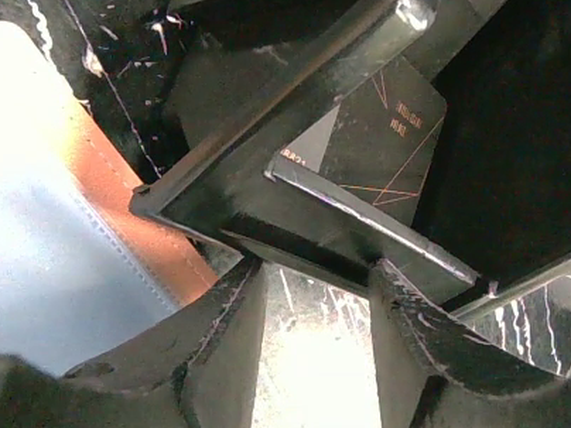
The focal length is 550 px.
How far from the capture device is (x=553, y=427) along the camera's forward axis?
0.04 meters

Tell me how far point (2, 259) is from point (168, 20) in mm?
69

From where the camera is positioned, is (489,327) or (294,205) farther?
(489,327)

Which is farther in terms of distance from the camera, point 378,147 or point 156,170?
point 378,147

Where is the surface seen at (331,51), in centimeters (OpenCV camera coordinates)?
(0.7, -2.5, 8.5)

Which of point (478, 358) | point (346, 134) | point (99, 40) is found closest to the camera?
point (478, 358)

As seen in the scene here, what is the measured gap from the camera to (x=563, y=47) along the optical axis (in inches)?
7.16

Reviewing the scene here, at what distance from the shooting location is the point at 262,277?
0.14 m

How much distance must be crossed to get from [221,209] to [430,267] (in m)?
0.07

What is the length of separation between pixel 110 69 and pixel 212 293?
59 millimetres

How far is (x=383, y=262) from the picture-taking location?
0.14 m

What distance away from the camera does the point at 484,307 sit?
17.7 centimetres

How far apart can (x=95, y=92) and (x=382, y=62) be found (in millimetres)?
74

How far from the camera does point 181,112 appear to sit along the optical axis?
0.13 metres

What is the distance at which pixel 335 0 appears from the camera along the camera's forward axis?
99 mm

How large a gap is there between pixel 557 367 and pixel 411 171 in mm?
222

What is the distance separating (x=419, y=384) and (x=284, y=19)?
2.87 inches

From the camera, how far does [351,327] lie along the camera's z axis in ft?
0.66

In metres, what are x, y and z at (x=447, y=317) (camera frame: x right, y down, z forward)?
(0.030, 0.019, 0.100)

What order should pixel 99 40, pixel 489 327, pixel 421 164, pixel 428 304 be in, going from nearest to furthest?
1. pixel 428 304
2. pixel 99 40
3. pixel 421 164
4. pixel 489 327

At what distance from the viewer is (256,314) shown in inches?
5.40

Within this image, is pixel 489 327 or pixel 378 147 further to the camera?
pixel 489 327

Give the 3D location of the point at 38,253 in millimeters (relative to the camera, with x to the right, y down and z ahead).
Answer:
(-54, 9, 126)
